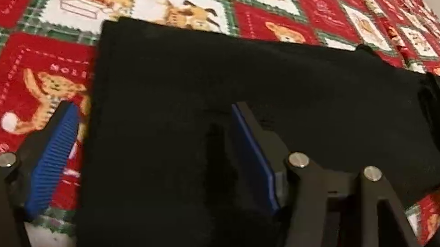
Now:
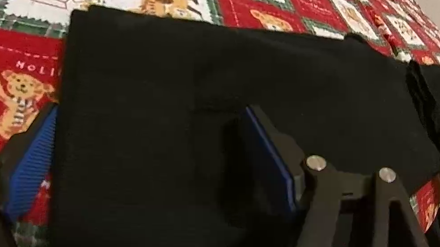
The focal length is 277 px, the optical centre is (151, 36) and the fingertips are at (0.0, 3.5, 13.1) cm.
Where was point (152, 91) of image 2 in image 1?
[170, 97]
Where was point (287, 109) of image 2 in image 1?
[292, 118]
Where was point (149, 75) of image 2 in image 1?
[168, 83]
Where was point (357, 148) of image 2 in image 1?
[358, 153]
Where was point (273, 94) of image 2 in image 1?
[280, 104]
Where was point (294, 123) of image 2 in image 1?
[298, 132]
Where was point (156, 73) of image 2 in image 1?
[174, 81]
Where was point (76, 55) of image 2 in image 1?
[104, 61]
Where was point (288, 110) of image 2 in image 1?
[293, 119]
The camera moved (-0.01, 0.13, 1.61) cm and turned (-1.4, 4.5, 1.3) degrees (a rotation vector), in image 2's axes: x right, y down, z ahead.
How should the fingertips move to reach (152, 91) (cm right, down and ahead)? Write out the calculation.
Same point in image 1: (170, 97)
Lens distortion: small
Corrected for the turn = (170, 97) rotated by (1.4, -4.5, -1.3) degrees = (149, 90)
Parallax in x = 149 − 152 = -3 px, too small to triangulate
Estimated depth ≈ 10.9 cm
Right of the camera = (x − centre x) × depth ÷ focal length = (152 − 151) × 10.9 ÷ 277 = 0.0 cm
Down from the camera = (y − centre y) × depth ÷ focal length = (91 − 36) × 10.9 ÷ 277 = 2.2 cm
From the fingertips = (right, down, depth) − fingertips = (0.0, 2.2, 10.9) − (0.0, 3.5, 13.1) = (0.0, -1.3, -2.2) cm
Between the fingers? maybe
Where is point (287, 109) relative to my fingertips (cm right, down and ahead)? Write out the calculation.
Same point in image 1: (292, 118)
Lens distortion: too large to triangulate
Estimated depth ≈ 12.7 cm
Right of the camera ≈ 7.0 cm
Down from the camera ≈ 3.8 cm
From the fingertips = (right, down, depth) − fingertips = (7.0, 3.8, 12.7) − (0.0, 3.5, 13.1) = (7.0, 0.3, -0.4) cm
Between the fingers? no
